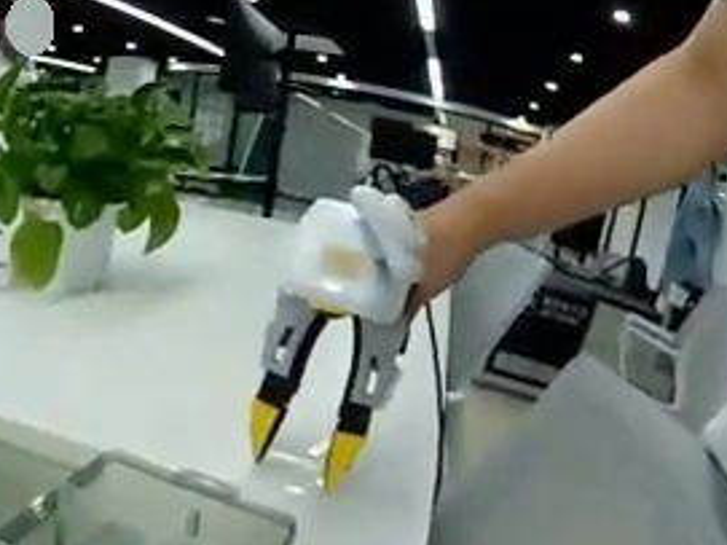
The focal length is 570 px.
What's the camera's distance to the spot at (14, 377)?
16.6 inches
Looking at this photo, would you say the spot at (502, 414) is nearer to the camera than the spot at (454, 511)? Yes or no?
no
Would the spot at (527, 371) be farther from the viewpoint than the spot at (20, 538)? Yes or no?
yes
Of the spot at (100, 468) and the spot at (108, 366), which has the smaller depth?
the spot at (100, 468)
